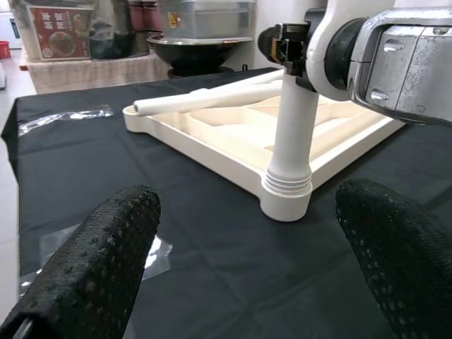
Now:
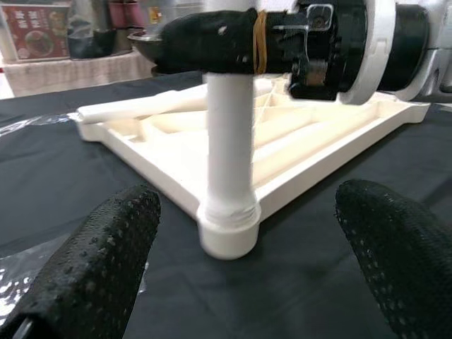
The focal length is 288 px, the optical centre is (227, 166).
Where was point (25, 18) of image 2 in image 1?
[51, 19]
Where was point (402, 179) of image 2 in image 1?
[408, 182]
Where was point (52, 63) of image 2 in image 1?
[74, 63]
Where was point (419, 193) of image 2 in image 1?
[424, 196]
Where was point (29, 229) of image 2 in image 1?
[63, 212]
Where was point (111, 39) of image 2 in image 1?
[129, 41]
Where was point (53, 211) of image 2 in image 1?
[83, 198]
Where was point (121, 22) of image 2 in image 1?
[140, 25]
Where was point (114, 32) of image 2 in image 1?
[133, 34]
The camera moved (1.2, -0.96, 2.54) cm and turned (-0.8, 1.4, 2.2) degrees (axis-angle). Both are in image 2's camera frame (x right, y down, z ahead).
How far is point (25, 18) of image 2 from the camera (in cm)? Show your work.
Match in image 1: (51, 19)
Lens distortion: small
With the camera's turn undone = (51, 19) rotated by (0.8, -1.4, -2.2) degrees = (34, 19)
Parallax in x = 34 - 25 = 9 px, too small to triangulate
Depth by eye ≈ 94.6 cm
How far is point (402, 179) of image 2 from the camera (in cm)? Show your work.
Match in image 1: (408, 182)
Lens distortion: small
With the camera's turn undone = (408, 182) rotated by (0.8, -1.4, -2.2) degrees = (399, 171)
Parallax in y = 171 - 179 = -8 px, too small to triangulate
Depth by eye ≈ 35.8 cm
